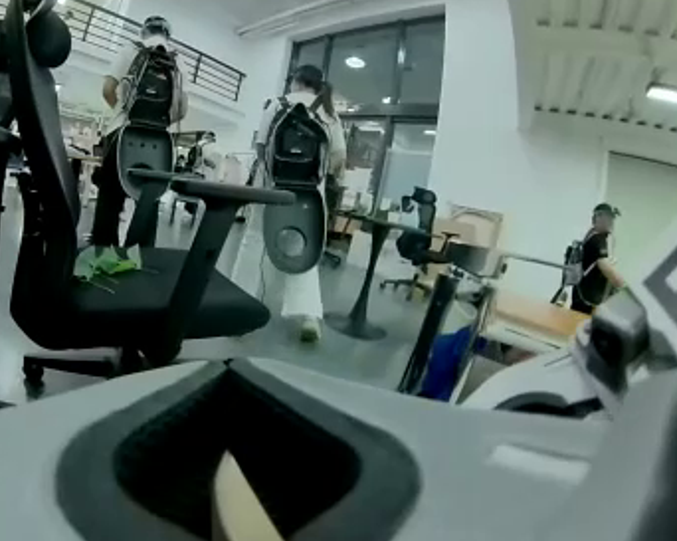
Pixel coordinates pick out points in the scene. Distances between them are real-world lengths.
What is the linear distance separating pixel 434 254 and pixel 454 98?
255.2 centimetres

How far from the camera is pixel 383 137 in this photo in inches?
205.39

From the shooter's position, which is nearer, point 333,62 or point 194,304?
point 194,304

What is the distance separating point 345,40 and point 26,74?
668.4 cm

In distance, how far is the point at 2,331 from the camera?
67.1cm

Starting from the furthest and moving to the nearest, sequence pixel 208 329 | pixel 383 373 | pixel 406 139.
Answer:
1. pixel 406 139
2. pixel 383 373
3. pixel 208 329

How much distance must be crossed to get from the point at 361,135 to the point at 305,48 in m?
2.56

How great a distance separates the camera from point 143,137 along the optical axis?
3.847ft

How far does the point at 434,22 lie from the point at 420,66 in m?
0.88

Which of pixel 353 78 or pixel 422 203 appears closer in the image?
pixel 422 203

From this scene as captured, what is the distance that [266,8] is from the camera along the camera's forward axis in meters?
5.01

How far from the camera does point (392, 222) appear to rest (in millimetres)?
1979

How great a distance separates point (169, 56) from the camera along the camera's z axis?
1.13 meters

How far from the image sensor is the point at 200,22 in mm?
4453

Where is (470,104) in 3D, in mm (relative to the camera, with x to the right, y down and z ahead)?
(2079, -2309, 4133)

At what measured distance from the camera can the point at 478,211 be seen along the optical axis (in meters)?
4.26

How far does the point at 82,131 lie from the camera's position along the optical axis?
11.033 ft

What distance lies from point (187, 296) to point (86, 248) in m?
0.43

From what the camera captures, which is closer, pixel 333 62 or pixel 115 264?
pixel 115 264

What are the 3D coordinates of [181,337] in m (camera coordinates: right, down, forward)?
(-0.293, 0.141, 0.524)

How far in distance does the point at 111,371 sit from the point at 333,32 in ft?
22.60

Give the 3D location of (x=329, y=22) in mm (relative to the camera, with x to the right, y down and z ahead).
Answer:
(180, -4788, 4839)

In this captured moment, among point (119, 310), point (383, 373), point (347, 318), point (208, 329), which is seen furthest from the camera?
point (347, 318)
